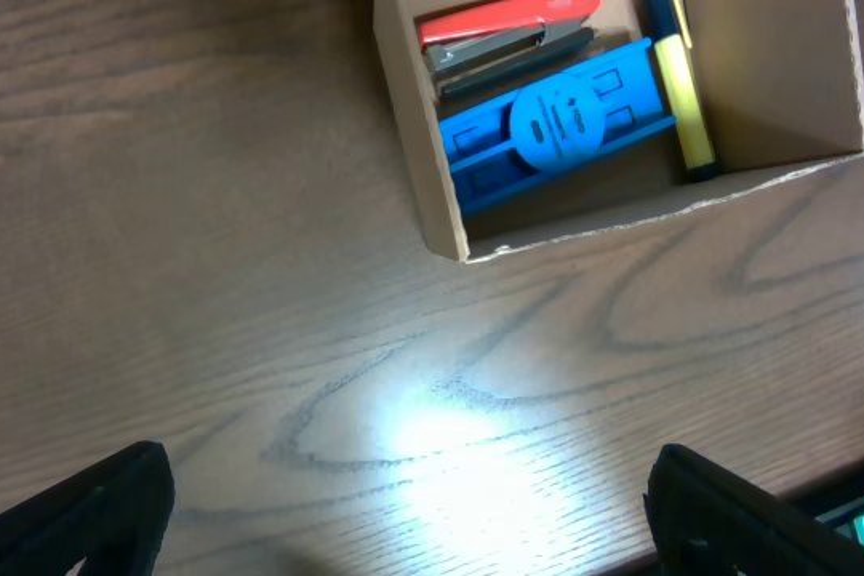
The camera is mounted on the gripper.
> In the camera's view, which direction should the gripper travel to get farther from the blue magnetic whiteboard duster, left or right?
Left
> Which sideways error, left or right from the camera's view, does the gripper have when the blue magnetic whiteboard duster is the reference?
Left
